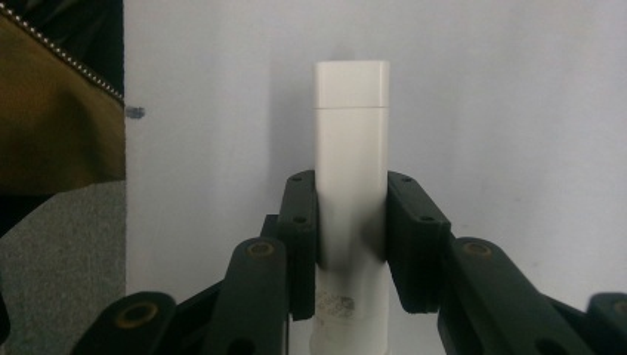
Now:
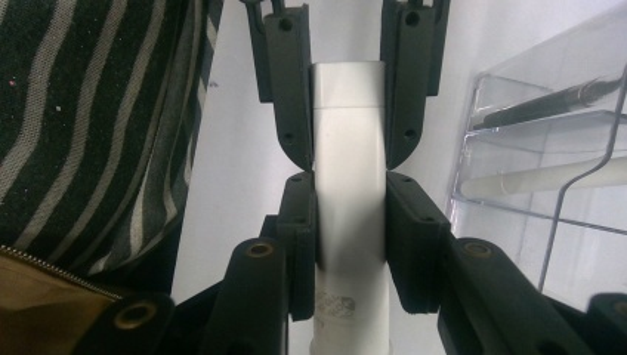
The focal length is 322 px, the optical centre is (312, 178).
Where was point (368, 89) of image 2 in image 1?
moved
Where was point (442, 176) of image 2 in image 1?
out of view
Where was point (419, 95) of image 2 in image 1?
moved
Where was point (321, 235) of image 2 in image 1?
moved
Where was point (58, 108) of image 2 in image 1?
out of view
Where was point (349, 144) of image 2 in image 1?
moved
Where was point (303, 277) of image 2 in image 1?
on the gripper
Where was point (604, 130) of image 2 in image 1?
out of view
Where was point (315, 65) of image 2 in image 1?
moved
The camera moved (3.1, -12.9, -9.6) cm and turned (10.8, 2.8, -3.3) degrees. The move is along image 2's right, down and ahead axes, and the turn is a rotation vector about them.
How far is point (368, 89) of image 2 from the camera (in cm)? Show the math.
In image 1: it moved, so can't triangulate
Estimated depth ≈ 7.1 cm
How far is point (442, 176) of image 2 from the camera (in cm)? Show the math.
In image 1: out of view, so can't triangulate
Estimated depth ≈ 20.9 cm
